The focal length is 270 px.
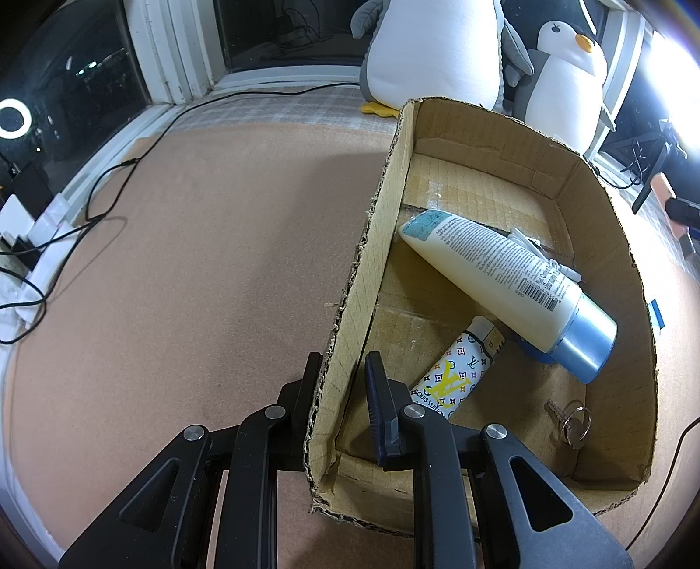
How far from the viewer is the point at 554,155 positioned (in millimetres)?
163

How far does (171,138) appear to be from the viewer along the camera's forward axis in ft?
0.892

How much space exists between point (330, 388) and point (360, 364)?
0.174 ft

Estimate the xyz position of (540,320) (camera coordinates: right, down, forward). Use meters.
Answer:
(0.089, 0.013, 0.099)

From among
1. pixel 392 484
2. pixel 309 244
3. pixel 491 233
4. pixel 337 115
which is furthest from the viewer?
pixel 337 115

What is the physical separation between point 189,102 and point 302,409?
54.0cm

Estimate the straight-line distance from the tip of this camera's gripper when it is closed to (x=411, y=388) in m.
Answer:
0.036

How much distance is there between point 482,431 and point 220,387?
12.6cm

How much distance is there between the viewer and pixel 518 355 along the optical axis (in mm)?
128

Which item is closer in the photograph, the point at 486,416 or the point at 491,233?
the point at 486,416

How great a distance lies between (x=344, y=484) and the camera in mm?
94

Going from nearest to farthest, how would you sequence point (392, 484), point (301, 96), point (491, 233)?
point (392, 484) < point (491, 233) < point (301, 96)

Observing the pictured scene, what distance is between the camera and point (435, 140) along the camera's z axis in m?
0.205

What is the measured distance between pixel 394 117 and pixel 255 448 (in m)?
0.337

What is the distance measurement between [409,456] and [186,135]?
400 millimetres

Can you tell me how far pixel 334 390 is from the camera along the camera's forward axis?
86 mm

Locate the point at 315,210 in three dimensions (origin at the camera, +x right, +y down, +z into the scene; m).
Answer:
(-0.022, -0.059, 0.188)

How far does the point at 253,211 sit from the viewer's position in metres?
0.189

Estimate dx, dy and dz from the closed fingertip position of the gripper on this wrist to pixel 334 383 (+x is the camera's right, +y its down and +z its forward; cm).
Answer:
(-0.3, -0.5, -4.7)

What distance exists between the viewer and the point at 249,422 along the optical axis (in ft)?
0.234

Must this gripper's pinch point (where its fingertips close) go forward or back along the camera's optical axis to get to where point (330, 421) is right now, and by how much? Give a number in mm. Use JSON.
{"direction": "back", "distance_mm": 44}

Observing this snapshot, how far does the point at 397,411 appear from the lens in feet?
0.266

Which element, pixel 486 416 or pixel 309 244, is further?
pixel 309 244

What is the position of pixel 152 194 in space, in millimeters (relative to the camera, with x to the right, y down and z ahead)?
(-198, -98, 210)

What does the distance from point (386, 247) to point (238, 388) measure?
111mm

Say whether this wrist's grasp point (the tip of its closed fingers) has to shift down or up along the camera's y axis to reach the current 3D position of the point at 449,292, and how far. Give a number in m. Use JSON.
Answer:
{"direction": "up", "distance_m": 0.034}

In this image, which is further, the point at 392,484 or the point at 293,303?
the point at 293,303
